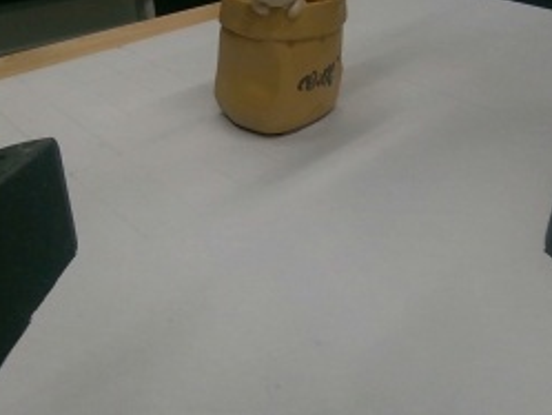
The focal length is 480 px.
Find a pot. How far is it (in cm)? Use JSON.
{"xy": [280, 56], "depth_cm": 27.1}
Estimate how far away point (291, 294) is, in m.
0.20
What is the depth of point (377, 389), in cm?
16.6
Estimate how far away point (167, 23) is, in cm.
50.6
